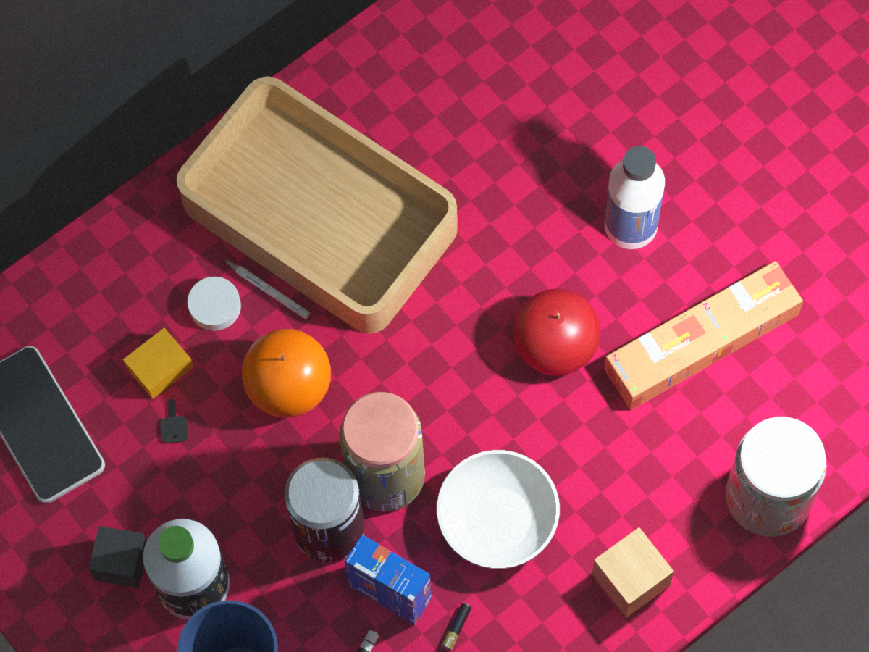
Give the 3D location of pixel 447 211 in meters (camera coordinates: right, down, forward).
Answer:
(0.012, -0.110, 2.463)

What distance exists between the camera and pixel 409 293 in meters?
2.45

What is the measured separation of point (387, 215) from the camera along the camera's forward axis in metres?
2.49

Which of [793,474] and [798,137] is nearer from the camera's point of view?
[793,474]

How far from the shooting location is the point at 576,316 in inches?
93.40

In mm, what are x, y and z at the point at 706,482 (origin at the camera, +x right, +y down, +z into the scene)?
(254, 147, 2390)

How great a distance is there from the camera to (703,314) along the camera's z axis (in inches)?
94.77

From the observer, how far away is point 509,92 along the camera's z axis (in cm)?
253.4

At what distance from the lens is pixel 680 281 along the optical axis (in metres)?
2.46

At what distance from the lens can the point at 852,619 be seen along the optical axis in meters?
3.18

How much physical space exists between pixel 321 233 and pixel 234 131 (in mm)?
134

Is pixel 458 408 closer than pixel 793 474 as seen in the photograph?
No

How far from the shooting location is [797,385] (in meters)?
2.42

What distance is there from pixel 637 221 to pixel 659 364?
13.7 cm

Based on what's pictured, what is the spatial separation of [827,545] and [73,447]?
1174 mm

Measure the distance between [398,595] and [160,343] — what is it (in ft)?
1.15
